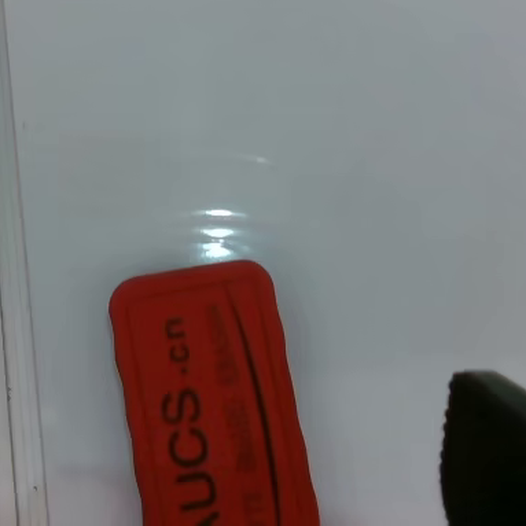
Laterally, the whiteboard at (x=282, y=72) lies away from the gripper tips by 45 millimeters right.
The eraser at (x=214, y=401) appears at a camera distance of 266 millimeters.
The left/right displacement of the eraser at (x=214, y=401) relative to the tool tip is 17 millimeters right.
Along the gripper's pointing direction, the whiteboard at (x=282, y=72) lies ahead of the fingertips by 196 millimeters.
